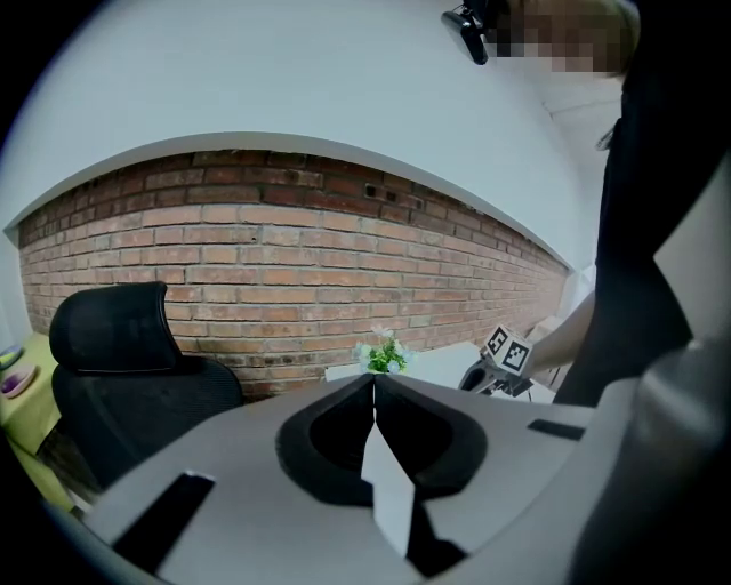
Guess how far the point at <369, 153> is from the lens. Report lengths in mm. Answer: About 368mm
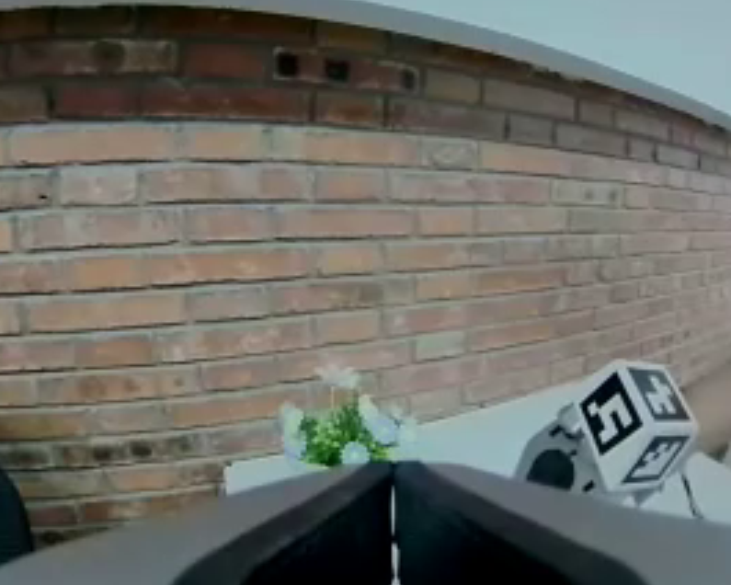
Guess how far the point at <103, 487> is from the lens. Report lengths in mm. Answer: About 615mm
